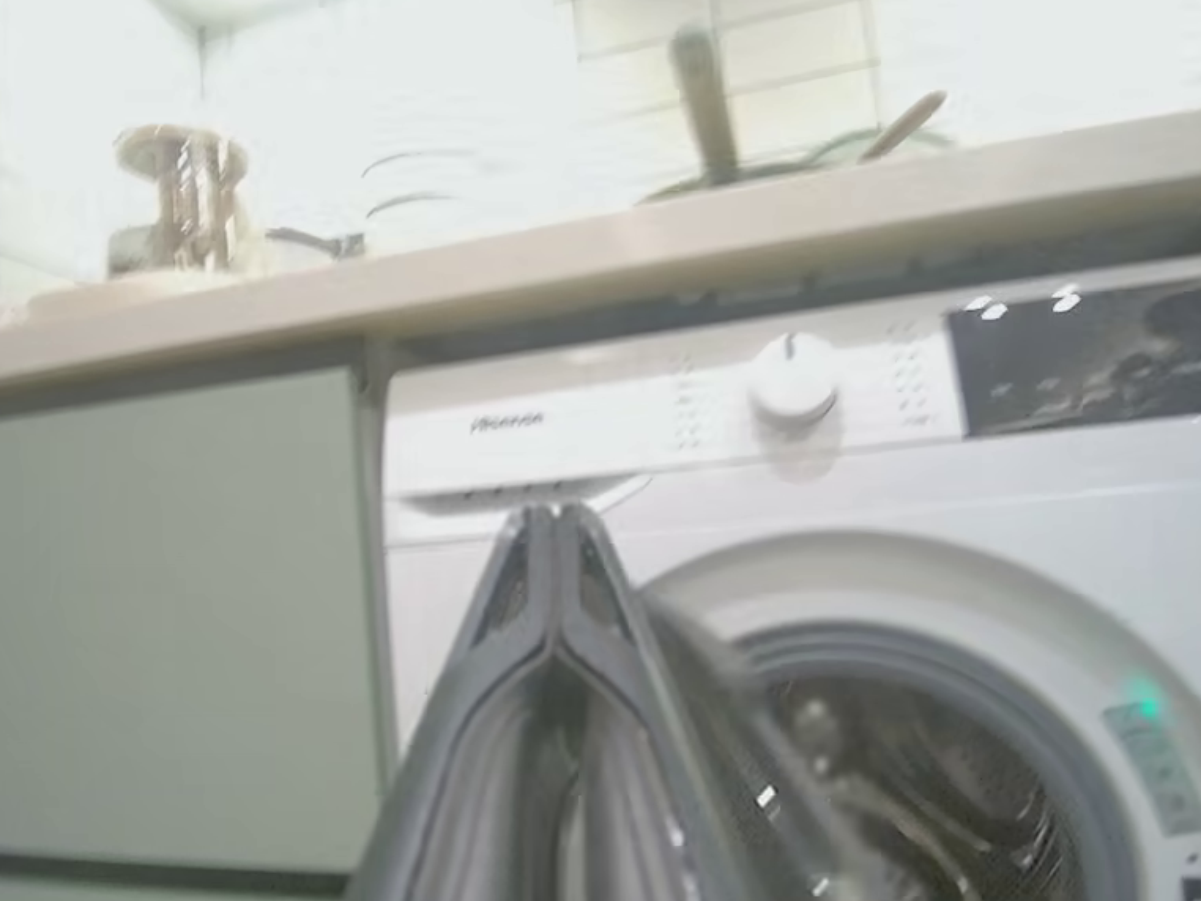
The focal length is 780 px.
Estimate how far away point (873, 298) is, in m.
0.477
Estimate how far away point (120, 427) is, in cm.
58.9
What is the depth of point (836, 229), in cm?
44.8
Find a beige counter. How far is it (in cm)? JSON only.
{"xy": [673, 235], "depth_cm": 47.1}
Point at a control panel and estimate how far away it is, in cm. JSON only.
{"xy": [1083, 363], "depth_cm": 43.6}
